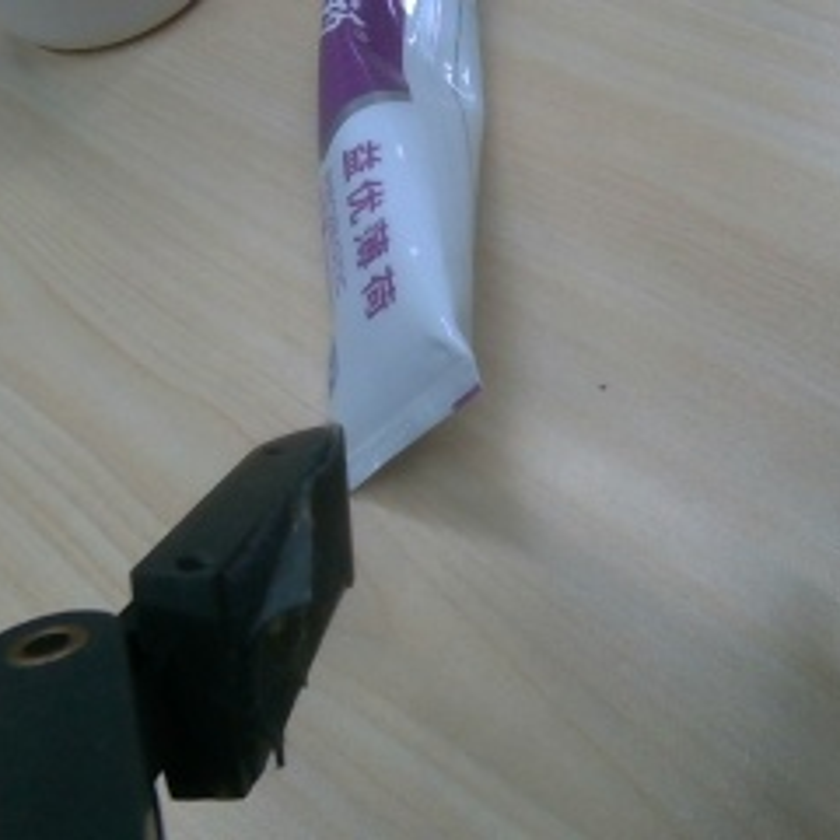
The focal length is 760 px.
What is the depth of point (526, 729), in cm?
12.2
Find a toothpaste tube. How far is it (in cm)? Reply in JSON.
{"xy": [397, 43], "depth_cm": 16.4}
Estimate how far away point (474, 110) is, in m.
0.18
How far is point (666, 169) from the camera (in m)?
0.17
